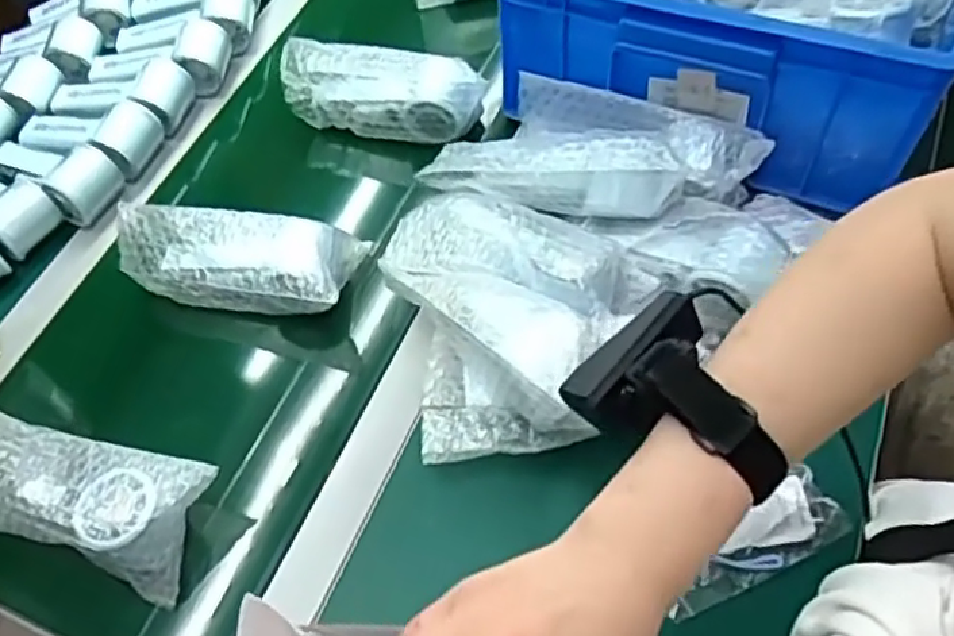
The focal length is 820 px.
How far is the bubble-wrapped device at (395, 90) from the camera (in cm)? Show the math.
Edge pixels: (280, 78), (482, 107)
Actual span ≈ 19.5 cm
Span in the image = √((482 - 280)² + (107 - 78)²) = 204 px
Distance = focal length · actual span / span in the image = 820 · 19.5 / 204 = 78.4 cm
